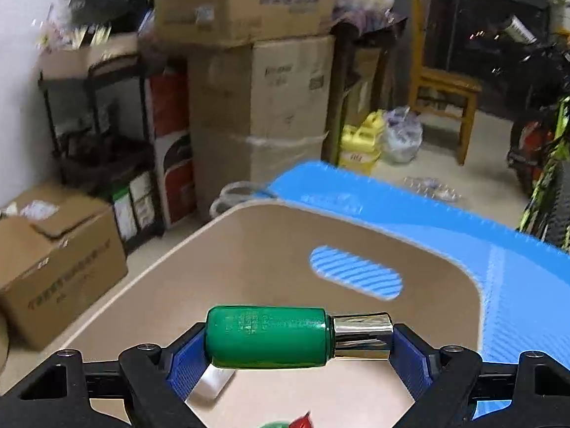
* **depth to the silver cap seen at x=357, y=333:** 13 centimeters
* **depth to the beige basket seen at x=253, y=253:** 32 centimeters
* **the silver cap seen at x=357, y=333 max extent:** 2 centimeters
